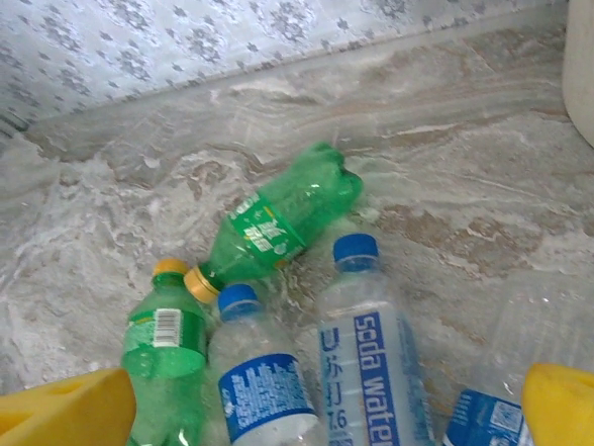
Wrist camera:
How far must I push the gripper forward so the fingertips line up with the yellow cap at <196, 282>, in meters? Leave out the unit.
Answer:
0.196
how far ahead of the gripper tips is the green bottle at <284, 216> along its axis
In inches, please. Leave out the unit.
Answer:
8.0
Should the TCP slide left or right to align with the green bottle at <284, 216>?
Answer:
left
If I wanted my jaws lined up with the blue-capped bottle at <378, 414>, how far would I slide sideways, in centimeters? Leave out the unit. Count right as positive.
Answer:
2.8
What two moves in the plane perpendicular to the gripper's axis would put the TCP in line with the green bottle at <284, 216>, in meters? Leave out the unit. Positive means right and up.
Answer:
(-0.030, -0.040)
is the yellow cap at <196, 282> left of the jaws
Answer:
yes
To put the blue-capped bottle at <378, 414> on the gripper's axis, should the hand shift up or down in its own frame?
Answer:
down
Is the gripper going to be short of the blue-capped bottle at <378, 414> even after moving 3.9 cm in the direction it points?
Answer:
yes
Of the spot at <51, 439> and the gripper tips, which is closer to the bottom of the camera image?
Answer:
the spot at <51, 439>
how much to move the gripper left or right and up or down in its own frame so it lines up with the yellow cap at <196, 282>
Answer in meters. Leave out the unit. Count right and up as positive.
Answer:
(-0.101, -0.092)
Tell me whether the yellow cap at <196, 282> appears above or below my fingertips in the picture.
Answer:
above
